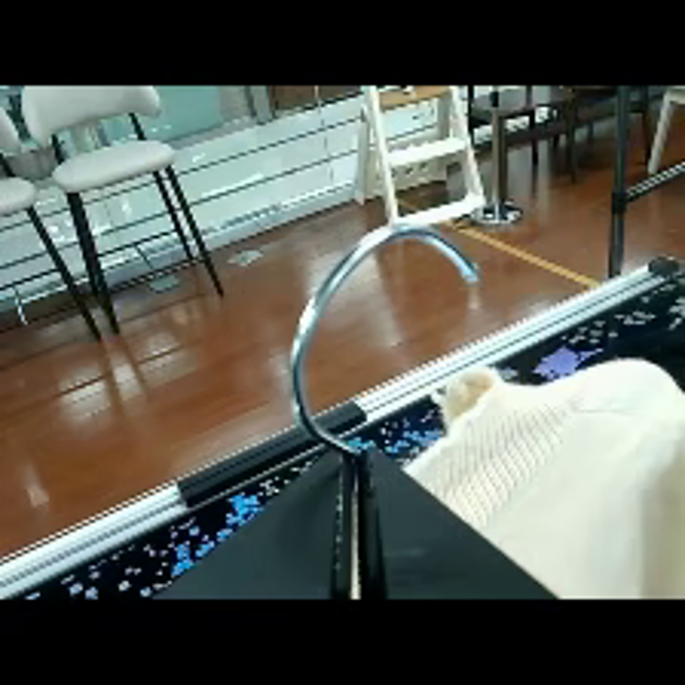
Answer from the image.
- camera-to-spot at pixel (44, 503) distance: 1.95 metres
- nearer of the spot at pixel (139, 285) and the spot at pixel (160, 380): the spot at pixel (160, 380)
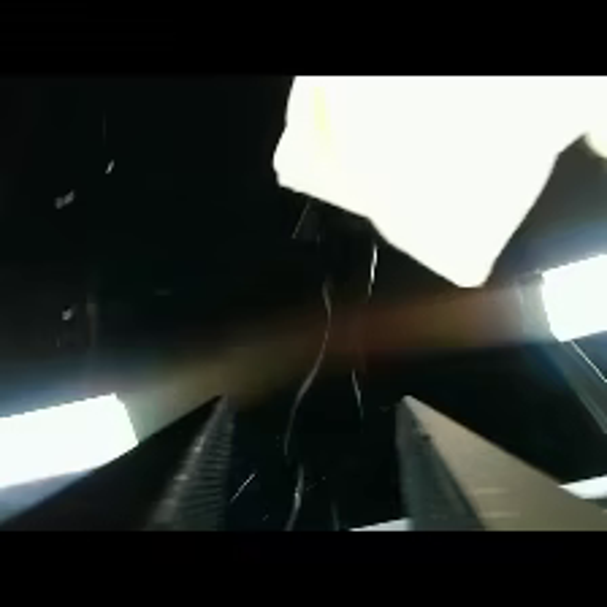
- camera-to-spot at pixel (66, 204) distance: 0.32 metres
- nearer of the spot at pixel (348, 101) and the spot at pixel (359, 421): the spot at pixel (348, 101)
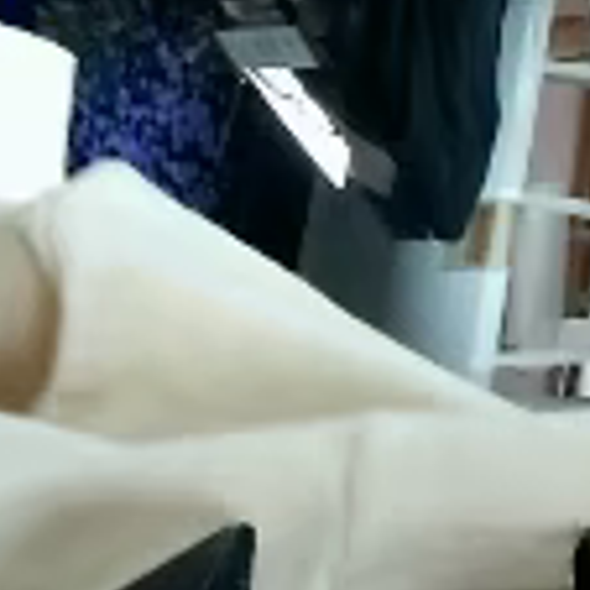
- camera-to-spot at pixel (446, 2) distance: 0.85 metres
